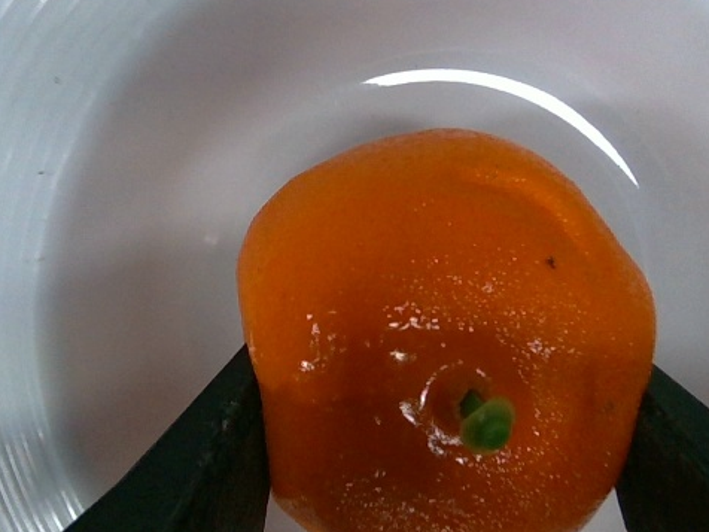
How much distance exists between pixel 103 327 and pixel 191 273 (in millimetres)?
21

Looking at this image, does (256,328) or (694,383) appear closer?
(256,328)

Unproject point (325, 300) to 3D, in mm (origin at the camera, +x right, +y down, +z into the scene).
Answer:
(-4, 4, 79)

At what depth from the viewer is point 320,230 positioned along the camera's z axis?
83 mm

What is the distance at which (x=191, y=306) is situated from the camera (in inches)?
5.18

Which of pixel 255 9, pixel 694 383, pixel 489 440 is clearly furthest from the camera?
pixel 694 383

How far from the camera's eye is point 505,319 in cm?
7.7

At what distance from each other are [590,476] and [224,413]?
0.050 meters

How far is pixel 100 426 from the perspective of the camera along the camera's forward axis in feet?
0.386

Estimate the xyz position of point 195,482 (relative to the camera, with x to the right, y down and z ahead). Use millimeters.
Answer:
(-18, 24, 68)

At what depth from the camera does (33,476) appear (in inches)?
4.37

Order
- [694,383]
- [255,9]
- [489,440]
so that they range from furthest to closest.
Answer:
[694,383], [255,9], [489,440]

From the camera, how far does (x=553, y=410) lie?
0.078m

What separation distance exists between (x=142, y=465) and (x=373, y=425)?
0.028 m

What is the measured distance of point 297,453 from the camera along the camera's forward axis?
0.081m

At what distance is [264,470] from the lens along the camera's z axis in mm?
76

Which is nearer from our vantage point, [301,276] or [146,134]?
[301,276]

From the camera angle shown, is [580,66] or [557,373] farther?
[580,66]

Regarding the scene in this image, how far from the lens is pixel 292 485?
8.2 centimetres

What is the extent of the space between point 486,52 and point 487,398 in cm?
8.9

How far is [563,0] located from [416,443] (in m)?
0.100

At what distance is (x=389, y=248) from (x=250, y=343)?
0.078 feet

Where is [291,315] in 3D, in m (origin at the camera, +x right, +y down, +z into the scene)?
(-0.008, 0.007, 0.080)
